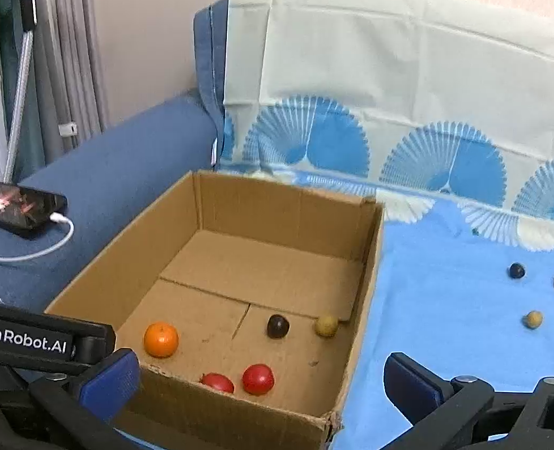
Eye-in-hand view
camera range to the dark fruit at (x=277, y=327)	17.0 in.
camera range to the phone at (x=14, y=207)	15.8 in.
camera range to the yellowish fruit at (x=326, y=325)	17.1 in.
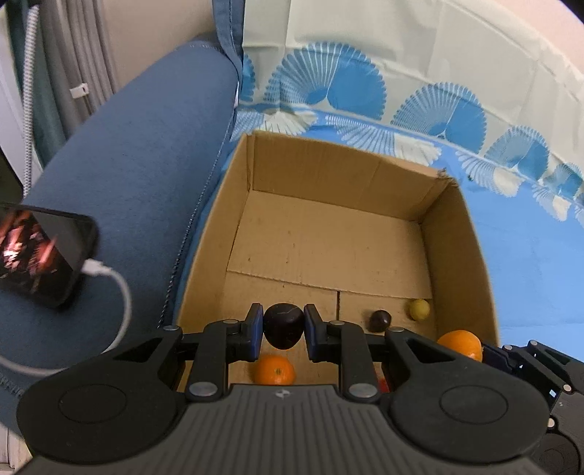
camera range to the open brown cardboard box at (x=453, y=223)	11.6 in.
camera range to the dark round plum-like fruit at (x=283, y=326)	5.2 in.
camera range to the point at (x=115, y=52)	22.4 in.
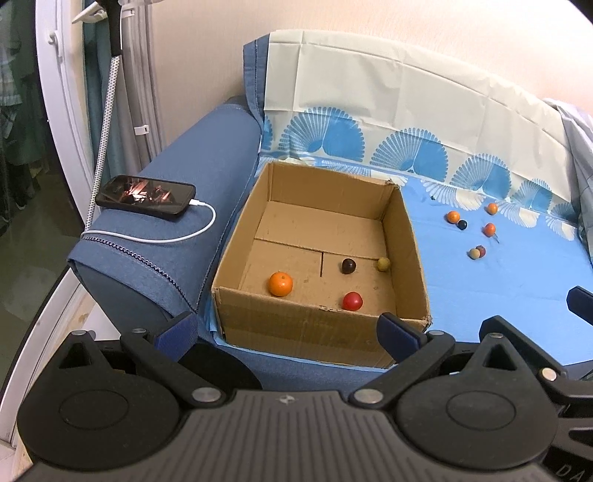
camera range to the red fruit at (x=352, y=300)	16.3 in.
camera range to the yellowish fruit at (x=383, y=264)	19.0 in.
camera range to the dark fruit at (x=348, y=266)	18.8 in.
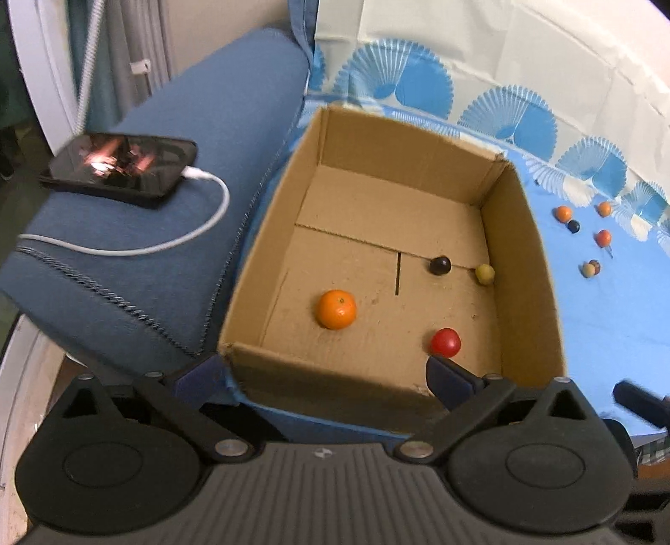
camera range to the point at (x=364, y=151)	16.5 in.
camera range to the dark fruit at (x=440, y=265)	14.2 in.
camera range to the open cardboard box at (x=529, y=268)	11.9 in.
